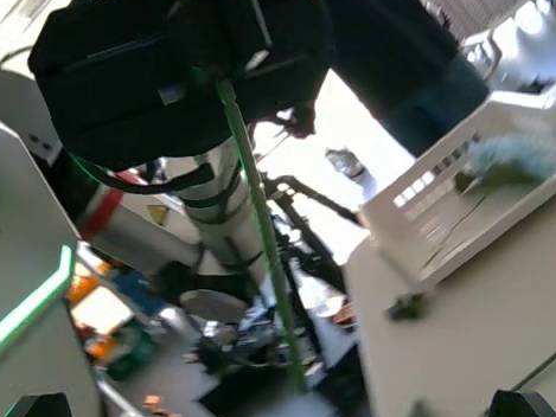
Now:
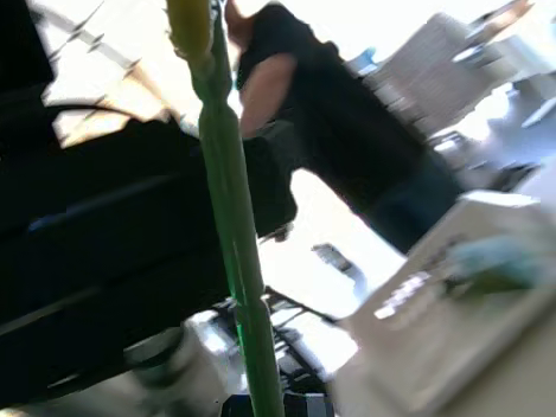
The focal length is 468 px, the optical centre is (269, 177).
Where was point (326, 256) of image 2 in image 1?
[339, 163]
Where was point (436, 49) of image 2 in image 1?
out of view
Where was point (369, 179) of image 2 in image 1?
[394, 80]
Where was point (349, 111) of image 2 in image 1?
[381, 10]
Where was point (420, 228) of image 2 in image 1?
[439, 131]
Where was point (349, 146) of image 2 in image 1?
[378, 45]
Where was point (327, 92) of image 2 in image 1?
out of view
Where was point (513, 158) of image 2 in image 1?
[541, 73]
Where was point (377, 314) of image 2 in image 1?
[392, 203]
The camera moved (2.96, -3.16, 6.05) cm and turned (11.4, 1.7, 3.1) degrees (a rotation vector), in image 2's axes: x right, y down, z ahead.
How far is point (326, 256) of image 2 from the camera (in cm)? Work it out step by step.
Match in image 1: (339, 163)
Lens distortion: small
Corrected for the turn = (339, 163) rotated by (-11.4, -1.7, -3.1) degrees = (327, 253)
Disparity in y = 253 − 256 = -3 px, too small to triangulate
Depth ≈ 439.2 cm
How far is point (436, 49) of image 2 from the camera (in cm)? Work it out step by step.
Match in image 1: out of view, so can't triangulate
Depth ≈ 444.6 cm
